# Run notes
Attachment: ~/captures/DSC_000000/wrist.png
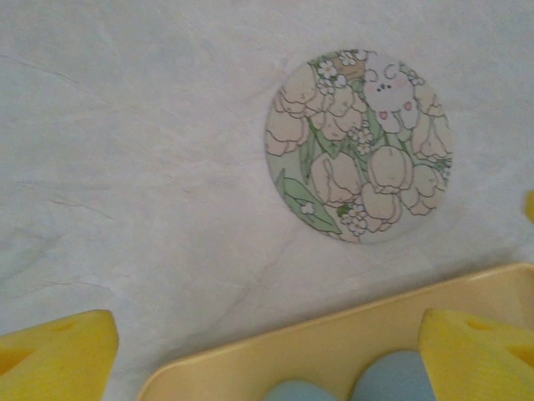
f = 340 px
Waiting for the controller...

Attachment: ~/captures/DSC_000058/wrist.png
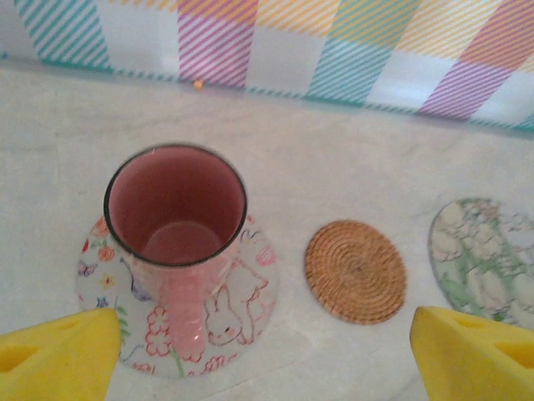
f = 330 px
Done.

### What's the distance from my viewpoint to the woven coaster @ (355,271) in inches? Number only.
12.9

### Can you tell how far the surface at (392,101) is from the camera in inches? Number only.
18.6

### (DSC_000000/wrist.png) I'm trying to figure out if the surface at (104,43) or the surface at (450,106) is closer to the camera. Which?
surface at (104,43)

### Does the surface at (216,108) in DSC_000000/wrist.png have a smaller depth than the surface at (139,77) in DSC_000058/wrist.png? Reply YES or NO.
YES

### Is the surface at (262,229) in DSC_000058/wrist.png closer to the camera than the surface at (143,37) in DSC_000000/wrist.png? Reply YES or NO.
NO

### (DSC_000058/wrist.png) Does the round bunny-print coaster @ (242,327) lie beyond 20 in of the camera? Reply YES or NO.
NO

